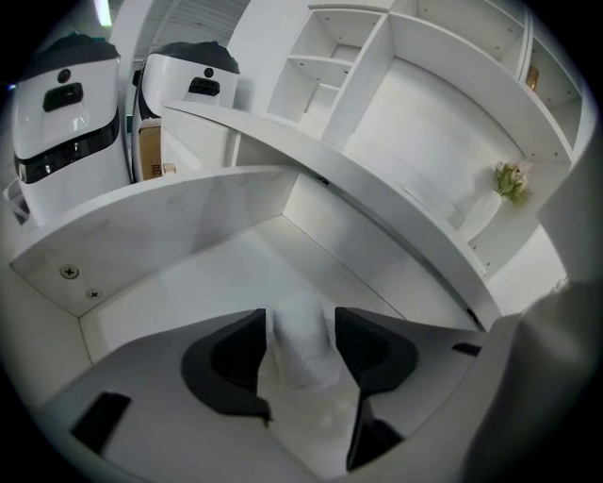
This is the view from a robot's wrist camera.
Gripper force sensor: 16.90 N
Checking: how far is the surface at column 249, row 322 from the drawer floor located at column 218, row 274? (Unit: cm) Return JSON.
Answer: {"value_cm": 7.5}
Find the distance between the surface at column 356, row 241 and the surface at column 384, row 286. (Unit: cm) Return JSON.
Answer: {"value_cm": 7.6}
camera to the surface at column 356, row 241 distance pls
(Unit: cm) Return JSON.
Answer: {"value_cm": 17.9}
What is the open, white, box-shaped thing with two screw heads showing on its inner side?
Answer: A drawer
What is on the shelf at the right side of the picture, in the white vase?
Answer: Flowers
Say how much deeper the surface at column 411, row 185 sits than the drawer floor located at column 218, row 274. (Unit: cm) Return JSON.
Answer: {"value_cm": 34.2}
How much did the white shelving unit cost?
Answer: Can't tell from the photo
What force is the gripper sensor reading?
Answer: 16.90 N
